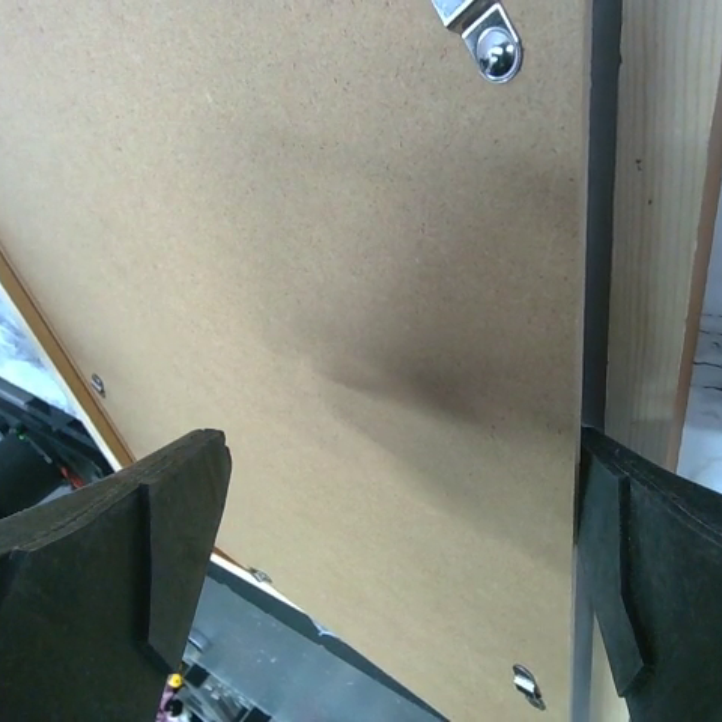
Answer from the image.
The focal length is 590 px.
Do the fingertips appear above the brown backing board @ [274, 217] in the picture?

No.

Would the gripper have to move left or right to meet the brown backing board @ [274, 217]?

Left.

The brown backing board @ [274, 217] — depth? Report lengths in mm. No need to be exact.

154 mm.

